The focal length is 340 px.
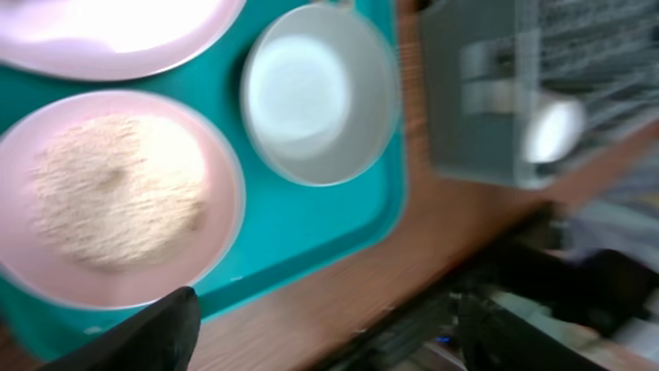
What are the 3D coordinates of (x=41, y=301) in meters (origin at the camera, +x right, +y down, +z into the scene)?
(-0.176, 0.070, 0.201)

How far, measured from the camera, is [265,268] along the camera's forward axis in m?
0.288

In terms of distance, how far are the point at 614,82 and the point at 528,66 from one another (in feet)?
1.162

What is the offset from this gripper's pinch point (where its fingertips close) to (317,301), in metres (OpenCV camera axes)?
(-0.012, 0.078, 0.231)

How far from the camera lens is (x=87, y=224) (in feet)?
0.639

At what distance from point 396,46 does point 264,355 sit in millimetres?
310

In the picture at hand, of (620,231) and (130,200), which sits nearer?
(130,200)

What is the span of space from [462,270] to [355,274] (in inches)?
6.51

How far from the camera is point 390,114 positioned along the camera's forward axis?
262mm

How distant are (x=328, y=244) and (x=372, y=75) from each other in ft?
0.513

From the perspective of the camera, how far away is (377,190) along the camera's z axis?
1.100 feet

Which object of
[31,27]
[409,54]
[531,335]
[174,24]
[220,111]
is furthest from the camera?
[409,54]

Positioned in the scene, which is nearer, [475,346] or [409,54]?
[475,346]

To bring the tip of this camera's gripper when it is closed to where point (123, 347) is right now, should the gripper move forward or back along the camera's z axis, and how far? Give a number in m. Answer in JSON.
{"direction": "back", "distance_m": 0.034}

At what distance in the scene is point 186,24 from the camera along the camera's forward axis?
0.211m

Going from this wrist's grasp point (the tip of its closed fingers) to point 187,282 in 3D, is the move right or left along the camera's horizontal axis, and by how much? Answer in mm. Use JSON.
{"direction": "left", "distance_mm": 92}

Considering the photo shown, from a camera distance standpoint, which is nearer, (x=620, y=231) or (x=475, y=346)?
(x=475, y=346)

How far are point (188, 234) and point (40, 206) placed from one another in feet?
0.267

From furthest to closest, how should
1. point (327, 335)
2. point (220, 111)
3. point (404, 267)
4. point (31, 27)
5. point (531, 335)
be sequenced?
point (404, 267) > point (327, 335) > point (220, 111) > point (31, 27) > point (531, 335)

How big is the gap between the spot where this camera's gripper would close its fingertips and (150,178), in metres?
0.165

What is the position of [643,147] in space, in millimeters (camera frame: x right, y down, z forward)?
(668, -83, 709)

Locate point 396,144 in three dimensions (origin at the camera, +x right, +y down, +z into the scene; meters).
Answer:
(0.063, -0.040, 0.322)

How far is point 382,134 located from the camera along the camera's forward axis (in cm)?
26.6

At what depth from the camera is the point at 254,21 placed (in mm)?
236

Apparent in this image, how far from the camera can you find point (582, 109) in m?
0.430

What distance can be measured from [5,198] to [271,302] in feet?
0.647

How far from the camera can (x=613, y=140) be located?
38.8 centimetres
